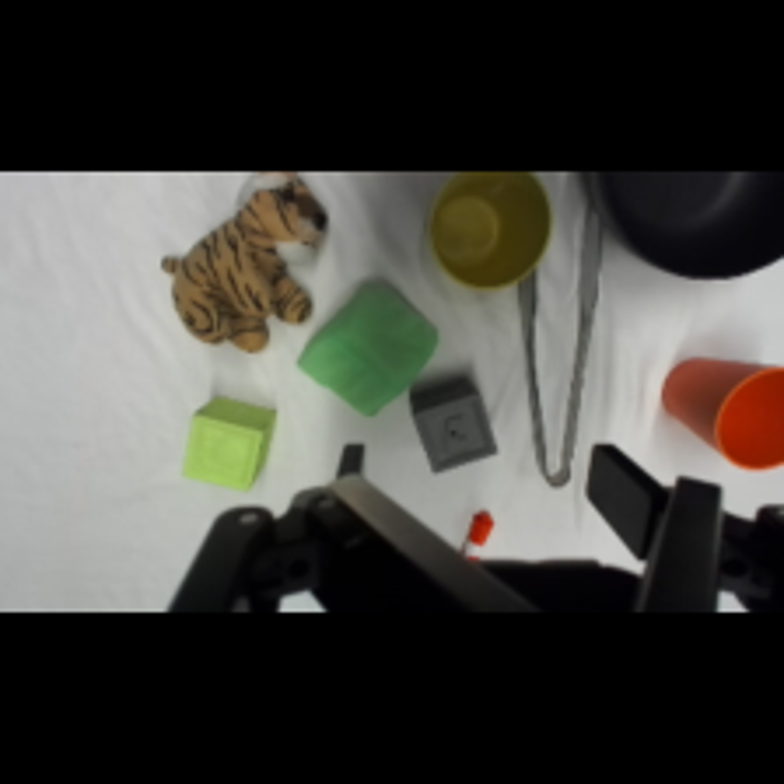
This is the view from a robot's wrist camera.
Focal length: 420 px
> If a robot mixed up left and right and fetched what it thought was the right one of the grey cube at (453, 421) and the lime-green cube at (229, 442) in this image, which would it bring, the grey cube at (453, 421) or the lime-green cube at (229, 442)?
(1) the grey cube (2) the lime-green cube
2
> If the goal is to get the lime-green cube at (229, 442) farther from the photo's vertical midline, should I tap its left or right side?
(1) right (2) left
1
